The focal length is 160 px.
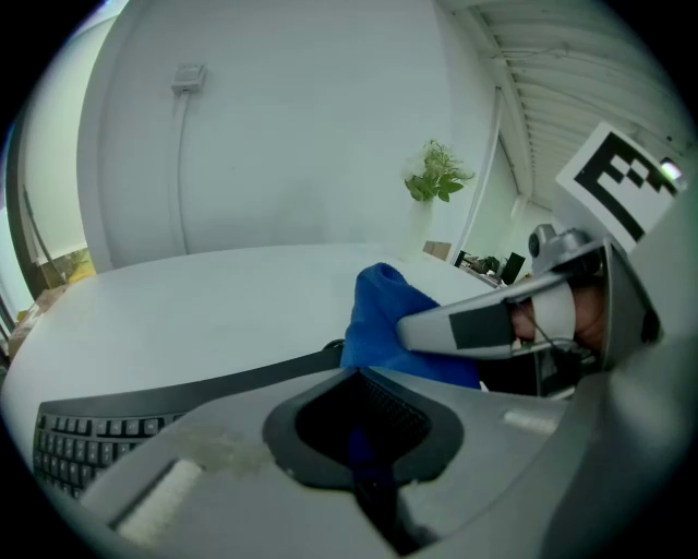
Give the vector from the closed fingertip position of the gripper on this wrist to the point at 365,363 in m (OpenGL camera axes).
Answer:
(0.001, -0.006, -0.002)

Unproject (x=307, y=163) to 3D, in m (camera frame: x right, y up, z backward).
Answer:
(-0.154, 0.392, -0.459)

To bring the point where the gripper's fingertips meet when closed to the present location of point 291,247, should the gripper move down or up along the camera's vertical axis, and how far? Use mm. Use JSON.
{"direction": "up", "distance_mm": 150}

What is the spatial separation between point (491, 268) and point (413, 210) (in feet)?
13.689

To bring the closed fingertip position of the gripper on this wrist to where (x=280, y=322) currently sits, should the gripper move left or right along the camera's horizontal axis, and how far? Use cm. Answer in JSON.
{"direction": "left", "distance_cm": 9.9}

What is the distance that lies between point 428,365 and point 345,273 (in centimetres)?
25.2

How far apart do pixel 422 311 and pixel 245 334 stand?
0.184 m

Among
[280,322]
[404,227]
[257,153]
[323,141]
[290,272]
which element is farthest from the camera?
[404,227]

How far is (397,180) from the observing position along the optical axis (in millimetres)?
676

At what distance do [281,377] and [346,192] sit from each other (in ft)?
2.077

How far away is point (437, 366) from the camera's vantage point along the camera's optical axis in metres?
0.108

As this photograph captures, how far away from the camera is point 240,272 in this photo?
0.278 meters

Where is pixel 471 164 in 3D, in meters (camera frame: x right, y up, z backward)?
(0.938, 0.942, -0.970)

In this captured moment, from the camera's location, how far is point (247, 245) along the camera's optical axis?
1.588ft

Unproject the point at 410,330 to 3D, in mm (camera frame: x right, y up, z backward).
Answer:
(36, -31, -100)

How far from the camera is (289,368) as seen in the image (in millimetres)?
115

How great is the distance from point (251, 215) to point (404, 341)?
558mm

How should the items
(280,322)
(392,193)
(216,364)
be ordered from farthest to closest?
1. (392,193)
2. (280,322)
3. (216,364)

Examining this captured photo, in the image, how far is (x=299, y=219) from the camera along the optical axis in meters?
0.542

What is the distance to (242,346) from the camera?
0.150m

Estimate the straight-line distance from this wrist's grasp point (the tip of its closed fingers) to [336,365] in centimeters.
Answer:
3.2

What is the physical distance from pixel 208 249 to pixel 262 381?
537mm

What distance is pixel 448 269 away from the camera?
48.7cm

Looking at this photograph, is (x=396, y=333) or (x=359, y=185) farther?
(x=359, y=185)

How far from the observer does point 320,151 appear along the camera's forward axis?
0.458 metres

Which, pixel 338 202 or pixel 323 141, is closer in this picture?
pixel 323 141

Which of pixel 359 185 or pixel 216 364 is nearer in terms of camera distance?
pixel 216 364
